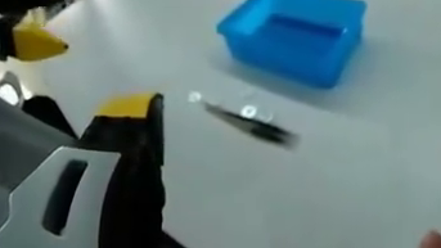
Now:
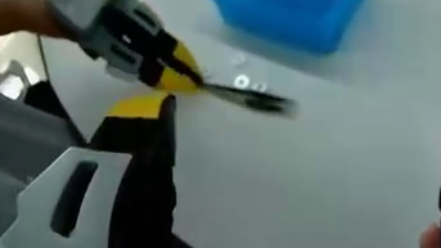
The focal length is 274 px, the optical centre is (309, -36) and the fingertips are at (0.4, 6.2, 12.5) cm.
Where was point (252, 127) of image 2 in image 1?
[258, 154]
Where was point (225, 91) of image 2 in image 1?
[233, 118]
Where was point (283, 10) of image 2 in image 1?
[290, 49]
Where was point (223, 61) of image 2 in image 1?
[231, 92]
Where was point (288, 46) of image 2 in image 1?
[292, 81]
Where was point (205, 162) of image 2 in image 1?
[213, 182]
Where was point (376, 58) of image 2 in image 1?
[373, 93]
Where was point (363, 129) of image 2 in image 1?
[361, 155]
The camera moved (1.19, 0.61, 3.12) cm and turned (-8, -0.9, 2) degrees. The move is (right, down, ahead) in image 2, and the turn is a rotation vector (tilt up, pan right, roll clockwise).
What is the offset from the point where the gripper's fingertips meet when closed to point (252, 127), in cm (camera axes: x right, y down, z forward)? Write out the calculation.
Same point in image 1: (258, 154)
Lens distortion: too large to triangulate
Estimated depth ~ 21.4 cm
Right of the camera ~ -5.2 cm
Down from the camera ~ 14.9 cm
Offset = (right, down, depth) - fingertips = (-5.2, 14.9, 21.4) - (0.4, 6.2, 12.5) = (-5.6, 8.7, 8.9) cm
Between the fingers? no
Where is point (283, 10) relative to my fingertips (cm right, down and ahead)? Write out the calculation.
Same point in image 1: (290, 49)
Lens distortion: small
Corrected for the turn = (290, 49) rotated by (8, 0.9, -2) degrees = (297, 9)
Shift in x = 297 - 283 = 14 px
Pixels from centre = 297 - 309 = -12 px
Depth = (focal length * move right - pixels from centre * move ahead) / shift = (274 * 1.19 - (-12) * 3.12) / 14 = (326.06 - (-37.44)) / 14 = 363.5 / 14 = 26.0 cm
Right of the camera ~ -2.5 cm
Down from the camera ~ 4.5 cm
Offset = (right, down, depth) - fingertips = (-2.5, 4.5, 26.0) - (0.4, 6.2, 12.5) = (-2.9, -1.7, 13.5) cm
Between the fingers? no
